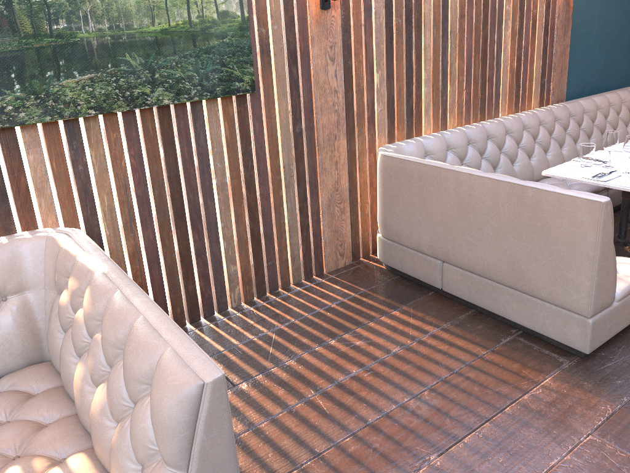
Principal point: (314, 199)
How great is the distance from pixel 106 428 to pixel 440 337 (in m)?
1.86

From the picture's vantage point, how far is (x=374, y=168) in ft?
13.1

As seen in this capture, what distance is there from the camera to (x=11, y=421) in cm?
218

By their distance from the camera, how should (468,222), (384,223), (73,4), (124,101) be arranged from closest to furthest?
(73,4) → (124,101) → (468,222) → (384,223)

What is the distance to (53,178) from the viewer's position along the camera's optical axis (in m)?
2.72

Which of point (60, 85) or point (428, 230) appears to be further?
point (428, 230)

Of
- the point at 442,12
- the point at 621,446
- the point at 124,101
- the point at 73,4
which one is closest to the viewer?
the point at 621,446

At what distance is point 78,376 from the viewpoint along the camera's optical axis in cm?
205

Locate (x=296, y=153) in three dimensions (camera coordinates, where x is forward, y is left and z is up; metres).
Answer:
(3.55, 0.12, 0.30)

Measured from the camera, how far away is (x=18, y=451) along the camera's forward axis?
2012mm

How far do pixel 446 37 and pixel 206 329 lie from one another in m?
2.75

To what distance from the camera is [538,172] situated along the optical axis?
4690mm

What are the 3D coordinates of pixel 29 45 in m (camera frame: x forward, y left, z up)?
(2.47, 1.30, 0.70)

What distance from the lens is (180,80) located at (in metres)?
2.92

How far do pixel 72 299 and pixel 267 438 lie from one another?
102 cm

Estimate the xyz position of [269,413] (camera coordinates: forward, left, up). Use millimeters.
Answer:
(2539, 211, -996)

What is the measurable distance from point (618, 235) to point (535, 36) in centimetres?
200

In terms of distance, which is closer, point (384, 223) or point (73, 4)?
point (73, 4)

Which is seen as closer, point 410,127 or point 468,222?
point 468,222

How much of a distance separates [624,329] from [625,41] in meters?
4.05

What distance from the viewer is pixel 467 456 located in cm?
222

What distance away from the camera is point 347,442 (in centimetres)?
233

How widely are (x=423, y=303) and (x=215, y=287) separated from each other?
1.31 m
